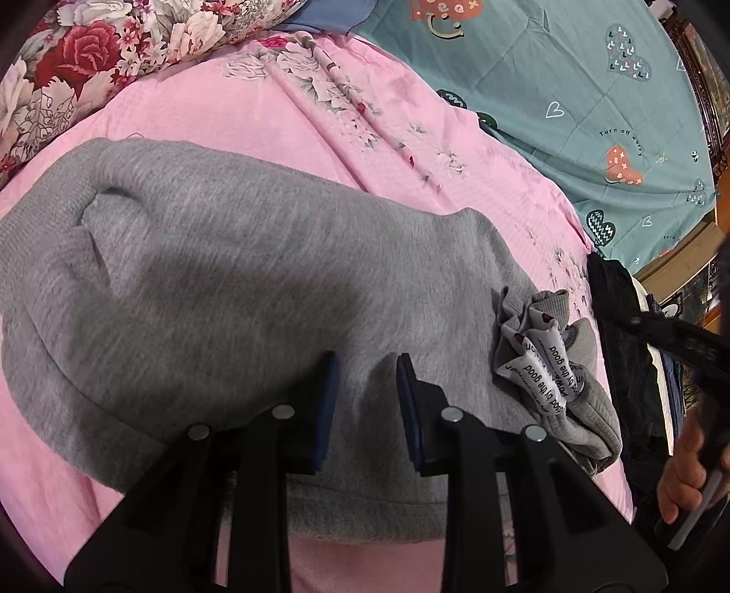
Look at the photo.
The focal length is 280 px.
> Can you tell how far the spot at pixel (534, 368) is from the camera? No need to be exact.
Maybe 14 cm.
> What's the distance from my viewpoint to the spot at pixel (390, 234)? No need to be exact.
15 cm, roughly.
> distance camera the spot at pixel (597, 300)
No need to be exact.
It's 47 cm away.
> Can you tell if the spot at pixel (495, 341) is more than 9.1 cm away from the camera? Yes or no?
yes
